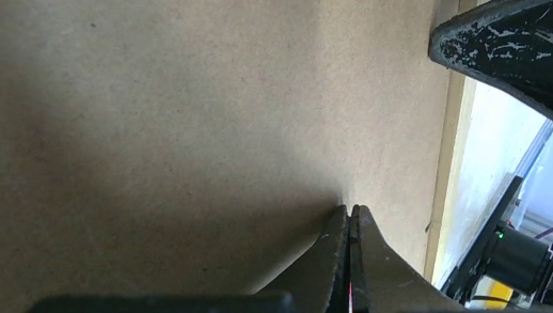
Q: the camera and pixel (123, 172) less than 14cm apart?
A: yes
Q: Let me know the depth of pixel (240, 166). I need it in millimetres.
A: Depth: 109mm.
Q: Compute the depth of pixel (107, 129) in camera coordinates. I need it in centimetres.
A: Looks like 8cm.
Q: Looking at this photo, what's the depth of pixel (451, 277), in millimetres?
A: Around 429mm.
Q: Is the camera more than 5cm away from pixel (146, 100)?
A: yes
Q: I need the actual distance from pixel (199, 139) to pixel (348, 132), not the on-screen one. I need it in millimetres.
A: 58mm or so.
